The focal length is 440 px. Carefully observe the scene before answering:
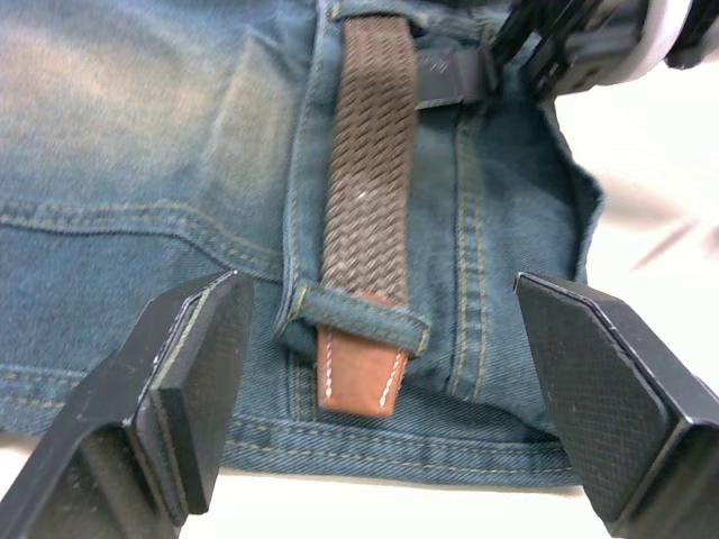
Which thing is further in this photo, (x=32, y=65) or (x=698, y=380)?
(x=32, y=65)

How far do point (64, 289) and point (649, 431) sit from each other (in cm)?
14.2

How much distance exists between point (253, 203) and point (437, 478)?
0.11m

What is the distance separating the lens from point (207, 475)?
0.07 meters

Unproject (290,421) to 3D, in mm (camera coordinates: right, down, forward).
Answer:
(-20, 46, 133)

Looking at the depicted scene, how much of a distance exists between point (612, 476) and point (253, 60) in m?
0.20

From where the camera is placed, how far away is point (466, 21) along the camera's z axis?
0.21 m

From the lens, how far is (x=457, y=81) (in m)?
0.19

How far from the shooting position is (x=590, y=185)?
0.607ft

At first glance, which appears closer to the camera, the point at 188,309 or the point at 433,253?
the point at 188,309

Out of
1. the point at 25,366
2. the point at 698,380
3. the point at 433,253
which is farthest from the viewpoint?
the point at 433,253

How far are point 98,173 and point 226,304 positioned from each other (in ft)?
0.34

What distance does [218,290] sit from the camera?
8.1 cm

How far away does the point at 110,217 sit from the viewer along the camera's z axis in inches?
5.53

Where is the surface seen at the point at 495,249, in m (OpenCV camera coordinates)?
(0.052, -0.007, 0.166)

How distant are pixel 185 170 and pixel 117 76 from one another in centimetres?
5.4

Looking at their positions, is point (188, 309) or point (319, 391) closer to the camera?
point (188, 309)

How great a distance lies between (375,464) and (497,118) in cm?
15.4

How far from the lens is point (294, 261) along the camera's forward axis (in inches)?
5.71

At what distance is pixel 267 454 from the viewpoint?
0.418ft

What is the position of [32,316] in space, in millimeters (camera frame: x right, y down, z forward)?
(-90, 13, 120)

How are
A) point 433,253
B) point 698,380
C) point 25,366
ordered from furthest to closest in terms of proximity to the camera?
point 433,253
point 25,366
point 698,380

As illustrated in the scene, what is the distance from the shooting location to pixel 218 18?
0.20 m
